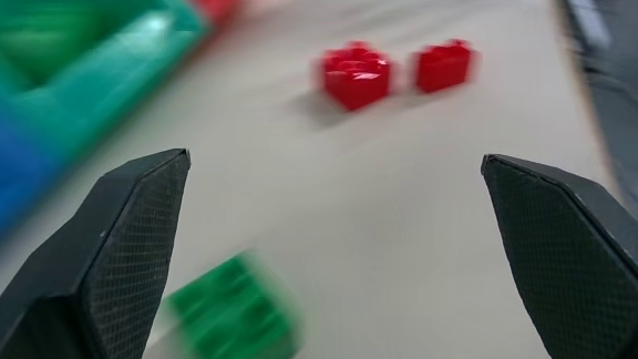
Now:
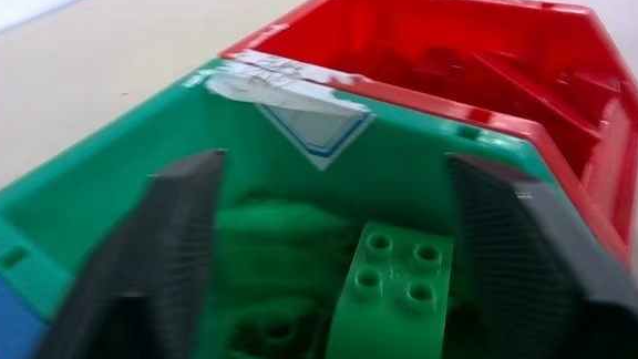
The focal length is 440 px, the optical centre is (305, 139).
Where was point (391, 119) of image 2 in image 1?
out of view
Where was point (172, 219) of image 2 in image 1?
on the gripper
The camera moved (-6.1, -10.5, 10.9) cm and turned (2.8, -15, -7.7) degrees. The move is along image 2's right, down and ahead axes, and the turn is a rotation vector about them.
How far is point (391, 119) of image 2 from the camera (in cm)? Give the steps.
In image 1: out of view, so can't triangulate
Depth by eye ≈ 16.1 cm
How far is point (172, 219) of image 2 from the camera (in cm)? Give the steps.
In image 1: it moves with the camera, so can't triangulate
Depth by eye ≈ 7.0 cm
